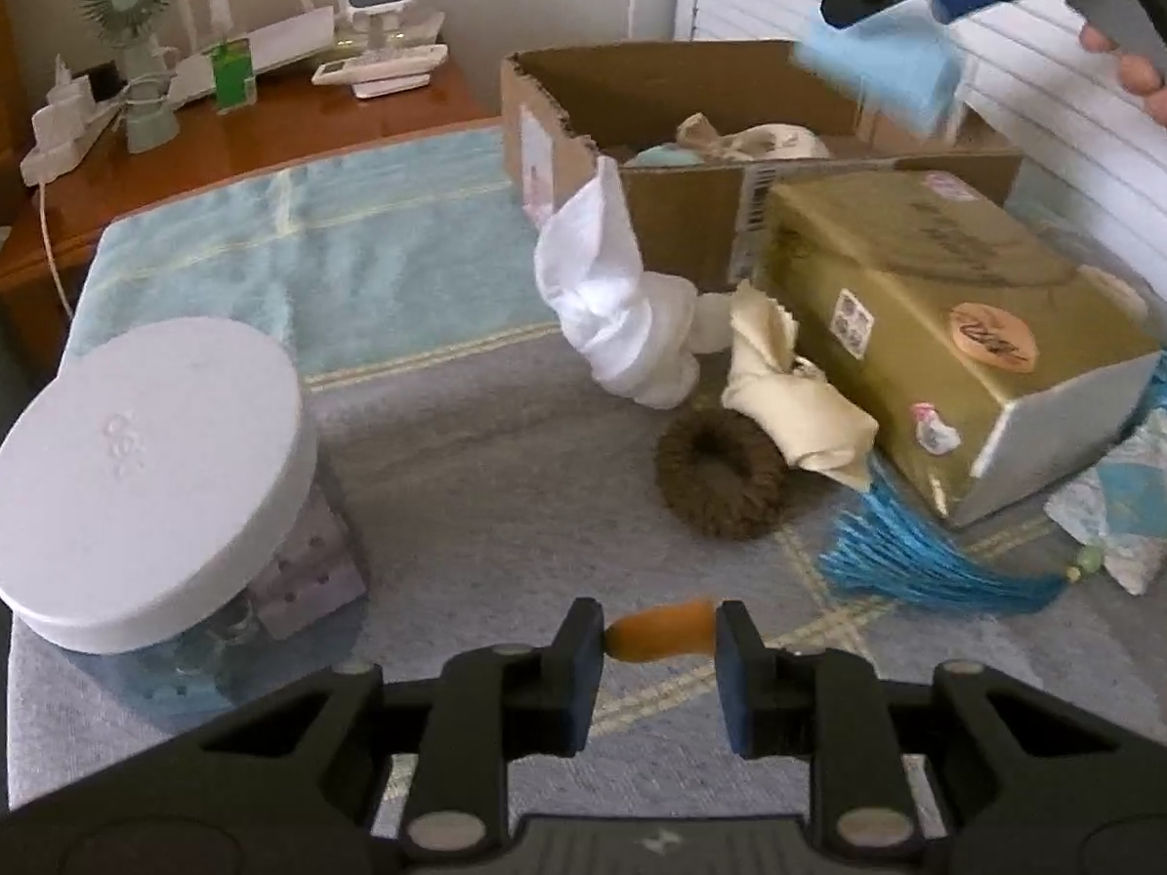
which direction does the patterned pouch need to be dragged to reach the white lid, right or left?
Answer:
Left.
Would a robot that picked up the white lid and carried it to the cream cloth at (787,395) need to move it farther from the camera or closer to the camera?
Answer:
Farther.
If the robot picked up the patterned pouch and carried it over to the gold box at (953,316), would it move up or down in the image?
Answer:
Up.
